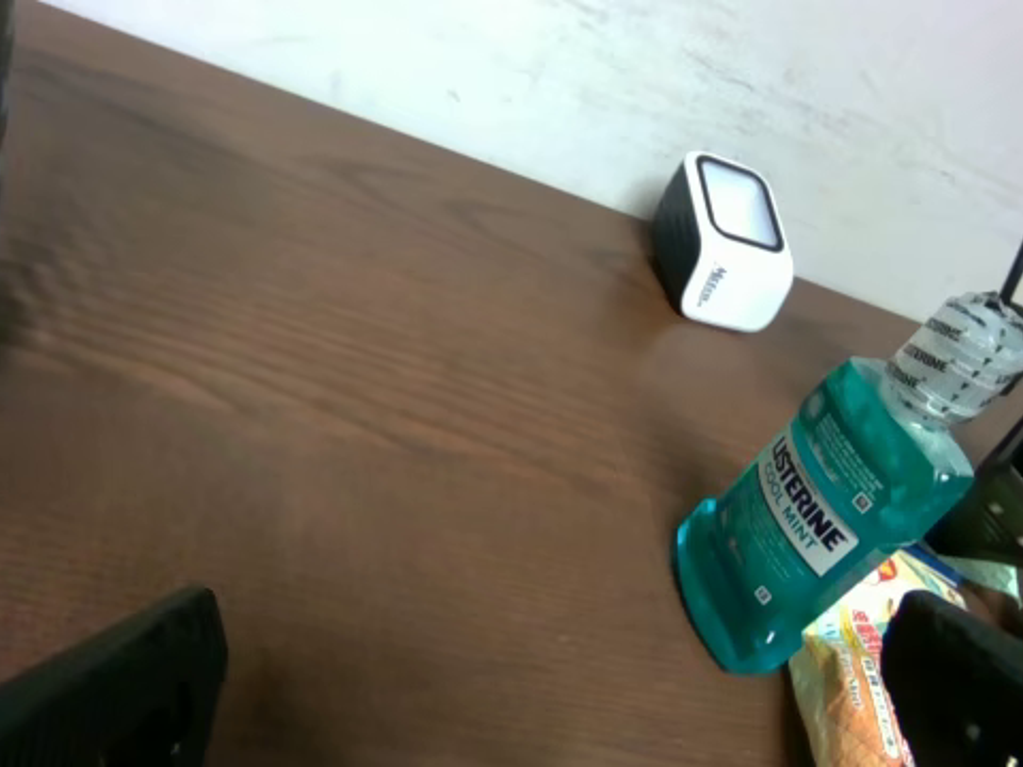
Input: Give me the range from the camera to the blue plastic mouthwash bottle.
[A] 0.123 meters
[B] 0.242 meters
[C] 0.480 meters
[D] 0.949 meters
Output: [B]
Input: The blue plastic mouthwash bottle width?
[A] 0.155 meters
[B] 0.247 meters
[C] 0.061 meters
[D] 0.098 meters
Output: [C]
